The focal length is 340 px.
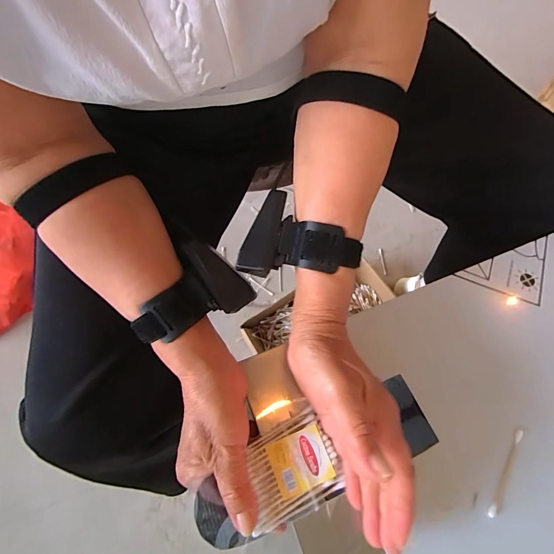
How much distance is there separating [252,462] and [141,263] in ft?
0.572

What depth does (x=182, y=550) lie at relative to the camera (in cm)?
61.8

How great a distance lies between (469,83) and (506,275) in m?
0.217

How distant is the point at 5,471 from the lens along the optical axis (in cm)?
67.4

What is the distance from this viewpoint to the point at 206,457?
0.242 m

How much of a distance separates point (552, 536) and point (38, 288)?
0.455m

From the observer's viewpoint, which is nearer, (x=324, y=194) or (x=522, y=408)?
(x=324, y=194)

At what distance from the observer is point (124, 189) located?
0.262 metres

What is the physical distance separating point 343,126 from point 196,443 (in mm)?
248

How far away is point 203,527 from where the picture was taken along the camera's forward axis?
234 mm

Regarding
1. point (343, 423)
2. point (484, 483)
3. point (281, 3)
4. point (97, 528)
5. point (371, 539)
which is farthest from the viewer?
point (97, 528)

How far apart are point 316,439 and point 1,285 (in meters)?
0.778

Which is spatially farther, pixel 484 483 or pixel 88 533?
pixel 88 533

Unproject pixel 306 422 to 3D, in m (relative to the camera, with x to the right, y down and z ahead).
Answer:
(0.024, 0.118, 0.276)

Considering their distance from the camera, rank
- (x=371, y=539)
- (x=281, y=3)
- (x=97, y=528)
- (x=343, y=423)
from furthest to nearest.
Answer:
(x=97, y=528) → (x=371, y=539) → (x=343, y=423) → (x=281, y=3)

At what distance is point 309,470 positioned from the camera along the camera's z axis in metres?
0.260

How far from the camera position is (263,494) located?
0.253m

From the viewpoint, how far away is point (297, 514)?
10.02 inches

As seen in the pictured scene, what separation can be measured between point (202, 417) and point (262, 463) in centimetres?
6.2

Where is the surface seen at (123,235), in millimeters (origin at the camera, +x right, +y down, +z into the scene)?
(-114, -30, 251)

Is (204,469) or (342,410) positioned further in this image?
(204,469)

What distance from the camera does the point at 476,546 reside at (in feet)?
0.815

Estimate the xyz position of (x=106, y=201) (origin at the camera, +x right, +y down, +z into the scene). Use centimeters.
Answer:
(-12.5, -5.5, 24.8)
